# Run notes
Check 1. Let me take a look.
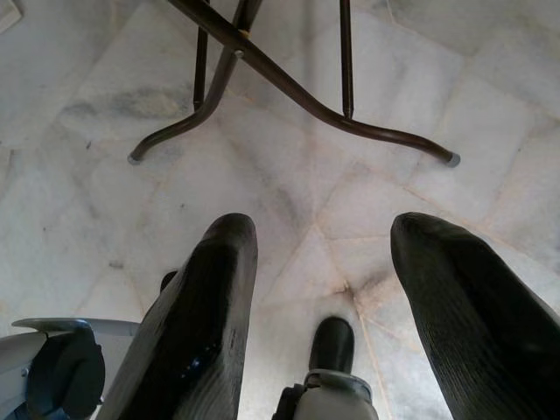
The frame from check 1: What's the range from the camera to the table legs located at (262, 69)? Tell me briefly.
40.6 centimeters from the camera.
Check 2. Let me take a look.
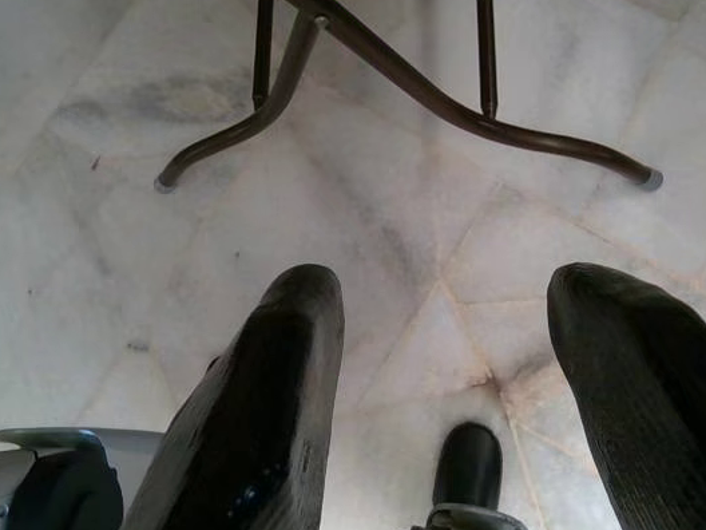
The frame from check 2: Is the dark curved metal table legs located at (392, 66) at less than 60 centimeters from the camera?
Yes.
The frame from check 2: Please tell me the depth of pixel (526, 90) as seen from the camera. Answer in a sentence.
It's about 68.6 centimeters away.
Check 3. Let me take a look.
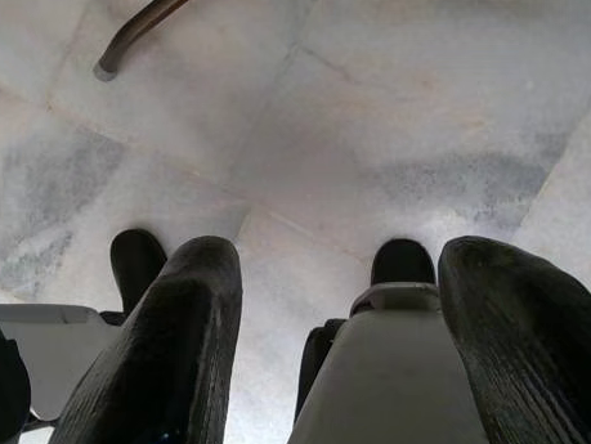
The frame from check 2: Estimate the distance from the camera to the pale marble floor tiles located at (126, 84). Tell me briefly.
84.2 centimeters or so.
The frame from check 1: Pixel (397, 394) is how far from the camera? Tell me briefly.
Around 59.3 centimeters.
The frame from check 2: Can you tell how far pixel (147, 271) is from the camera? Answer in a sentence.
It's about 75.8 centimeters away.
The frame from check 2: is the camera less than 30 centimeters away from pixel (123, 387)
No.
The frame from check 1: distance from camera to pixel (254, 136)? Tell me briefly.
Close to 72.3 centimeters.
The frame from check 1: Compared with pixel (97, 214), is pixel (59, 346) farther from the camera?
No.
